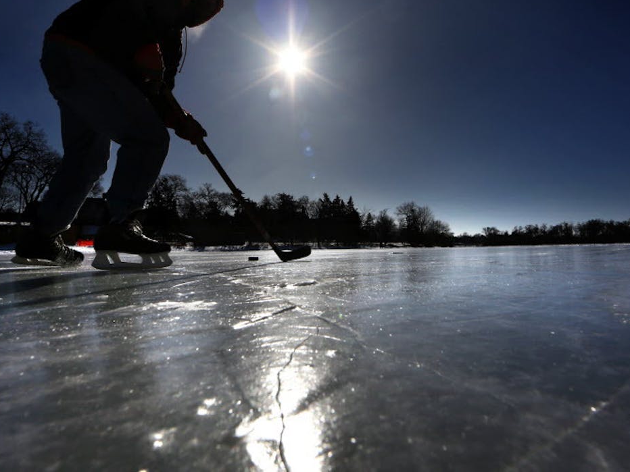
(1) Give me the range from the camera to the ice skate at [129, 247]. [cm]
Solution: 200 cm.
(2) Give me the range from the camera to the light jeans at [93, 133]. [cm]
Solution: 192 cm.
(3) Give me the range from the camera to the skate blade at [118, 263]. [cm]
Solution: 211 cm.
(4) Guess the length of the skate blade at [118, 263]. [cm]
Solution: 36 cm.
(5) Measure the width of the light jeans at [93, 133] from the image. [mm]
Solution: 407 mm.
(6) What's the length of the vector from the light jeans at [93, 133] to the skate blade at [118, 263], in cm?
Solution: 60 cm.
